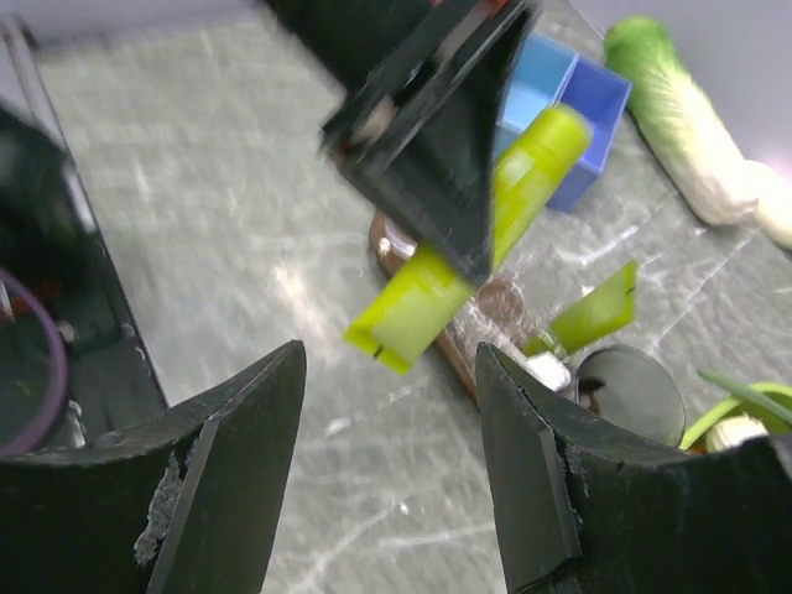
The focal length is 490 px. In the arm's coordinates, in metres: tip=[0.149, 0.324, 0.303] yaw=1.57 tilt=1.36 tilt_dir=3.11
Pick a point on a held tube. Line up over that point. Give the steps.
Held tube: pixel (415, 309)
Spot straight below the gripper: (347, 475)
Error right in the picture ~ 0.019 m
Error up in the picture ~ 0.046 m
Picture right, in the arm's axes = (cos(yaw), sin(yaw)) = (cos(1.57), sin(1.57)) = (0.001, 1.000)
Picture up, in the arm's axes = (-sin(yaw), cos(yaw)) = (-1.000, 0.001)
Move = error right * picture right + error up * picture up = 0.019 * (0.001, 1.000) + 0.046 * (-1.000, 0.001) = (-0.046, 0.019) m
New position = tip + move = (0.149, 0.324) + (-0.046, 0.019) = (0.103, 0.343) m
Length of the move = sqrt((-0.046)**2 + 0.019**2) = 0.050 m
Already lined up (within 0.02 m)? 0.050 >= 0.02, so no
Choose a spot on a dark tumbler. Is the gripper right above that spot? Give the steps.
Dark tumbler: pixel (631, 390)
Spot straight below the gripper: (347, 475)
Error right in the picture ~ 0.202 m
Error up in the picture ~ 0.051 m
Picture right, in the arm's axes = (cos(yaw), sin(yaw)) = (cos(1.57), sin(1.57)) = (0.001, 1.000)
Picture up, in the arm's axes = (-sin(yaw), cos(yaw)) = (-1.000, 0.001)
Move = error right * picture right + error up * picture up = 0.202 * (0.001, 1.000) + 0.051 * (-1.000, 0.001) = (-0.051, 0.202) m
New position = tip + move = (0.149, 0.324) + (-0.051, 0.202) = (0.098, 0.526) m
Length of the move = sqrt((-0.051)**2 + 0.202**2) = 0.208 m
Lined up (within 0.02 m)? 0.208 >= 0.02, so no
